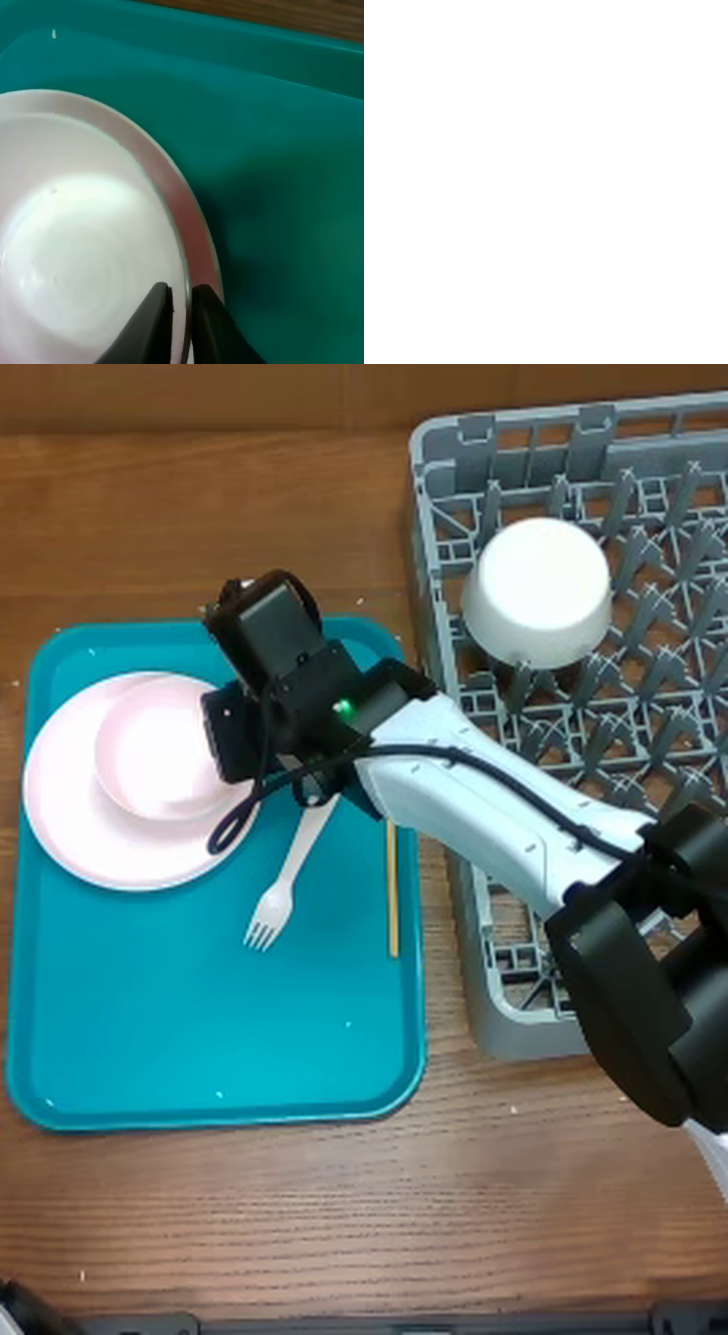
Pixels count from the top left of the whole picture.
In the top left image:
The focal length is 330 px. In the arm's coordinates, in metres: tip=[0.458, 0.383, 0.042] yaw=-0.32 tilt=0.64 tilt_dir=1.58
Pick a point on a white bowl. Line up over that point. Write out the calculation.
White bowl: pixel (54, 243)
Going straight down, the gripper lands at: (204, 282)
Offset right in the image ≈ -0.062 m
Offset up in the image ≈ 0.015 m
Image right, in the arm's axes = (cos(yaw), sin(yaw)) = (cos(-0.32), sin(-0.32)) = (0.949, -0.315)
Image up, in the arm's axes = (-sin(yaw), cos(yaw)) = (0.315, 0.949)
Move = offset right × image right + offset up × image up = -0.062 × (0.949, -0.315) + 0.015 × (0.315, 0.949) = (-0.054, 0.034) m
Goal = tip + move = (0.458, 0.383) + (-0.054, 0.034) = (0.404, 0.417) m
Length of the move = √((-0.054)² + 0.034²) = 0.064 m
Lined up already (within 0.02 m)? 0.064 ≥ 0.02, so no
